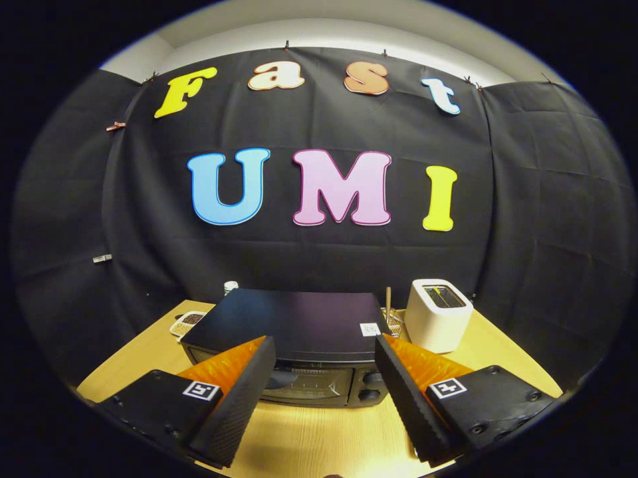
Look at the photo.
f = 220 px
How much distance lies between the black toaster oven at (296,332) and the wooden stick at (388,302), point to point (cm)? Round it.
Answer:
37
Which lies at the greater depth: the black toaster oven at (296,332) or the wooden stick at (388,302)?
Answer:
wooden stick
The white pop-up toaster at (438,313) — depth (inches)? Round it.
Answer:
16
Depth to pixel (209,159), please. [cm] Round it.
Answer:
73
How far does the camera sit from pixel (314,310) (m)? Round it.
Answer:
0.37
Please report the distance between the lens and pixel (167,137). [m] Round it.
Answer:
0.69
